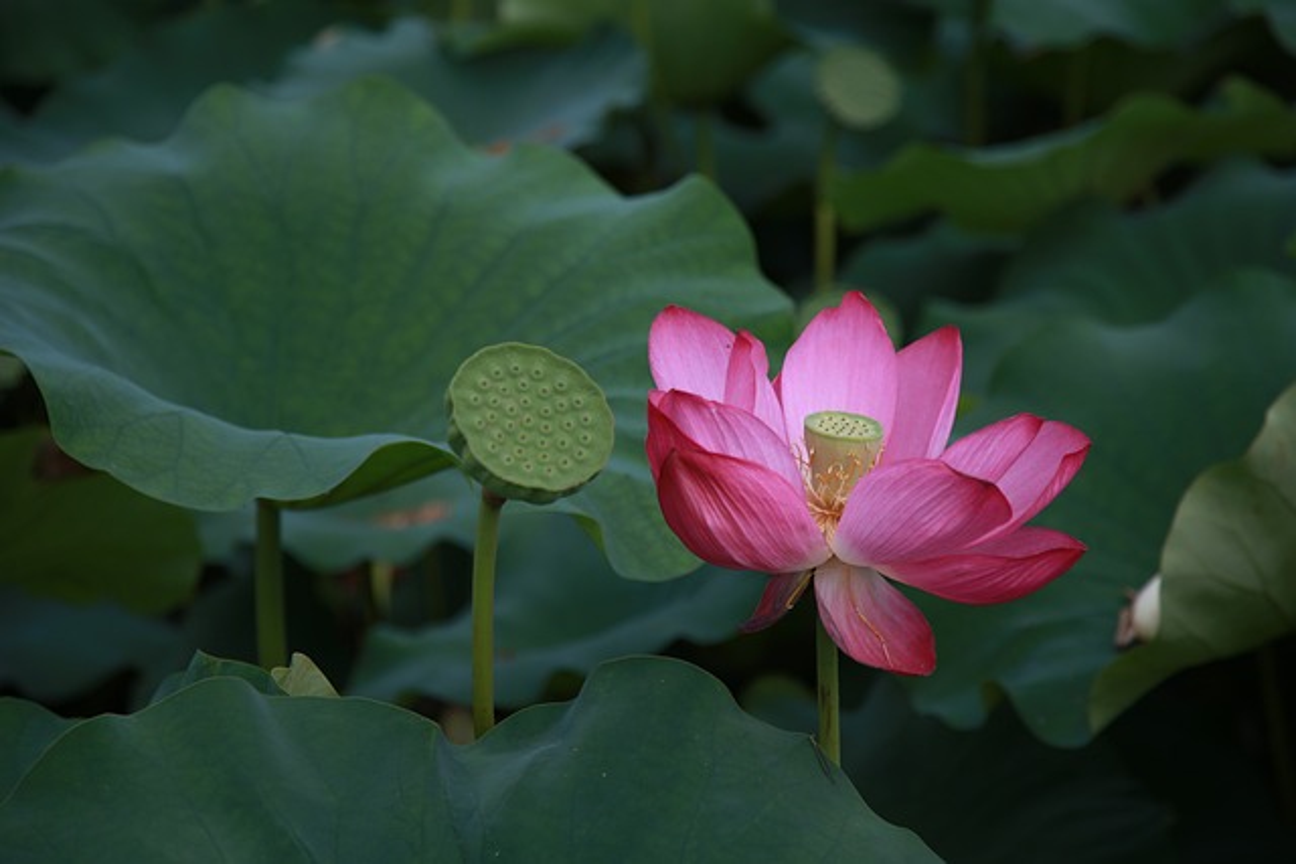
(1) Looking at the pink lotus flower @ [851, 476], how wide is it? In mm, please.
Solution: 211 mm
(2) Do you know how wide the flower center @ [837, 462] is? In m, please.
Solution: My estimate is 0.032 m.
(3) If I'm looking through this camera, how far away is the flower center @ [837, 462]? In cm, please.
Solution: The camera is 132.4 cm from the flower center @ [837, 462].
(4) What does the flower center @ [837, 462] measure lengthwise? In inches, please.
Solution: around 2.3 in
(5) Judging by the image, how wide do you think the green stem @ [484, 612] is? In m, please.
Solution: I'd estimate 0.010 m.
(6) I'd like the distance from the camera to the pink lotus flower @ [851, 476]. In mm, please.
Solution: Approximately 1324 mm.
